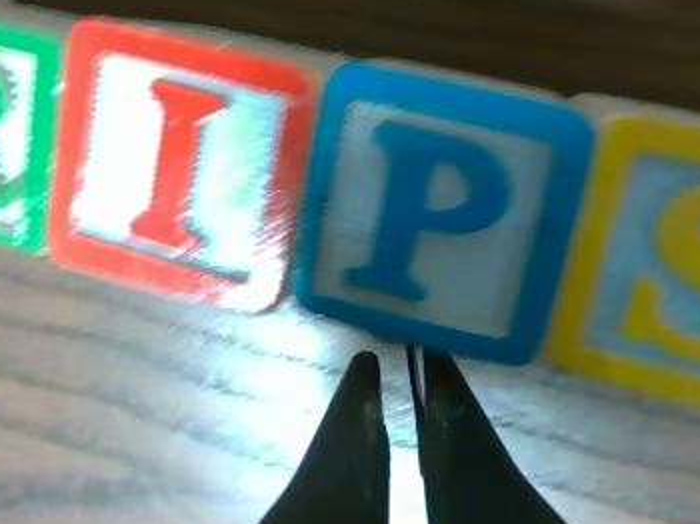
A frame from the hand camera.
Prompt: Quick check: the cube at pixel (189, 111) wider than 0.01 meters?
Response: Yes.

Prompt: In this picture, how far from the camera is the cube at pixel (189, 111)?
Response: 0.073 meters.

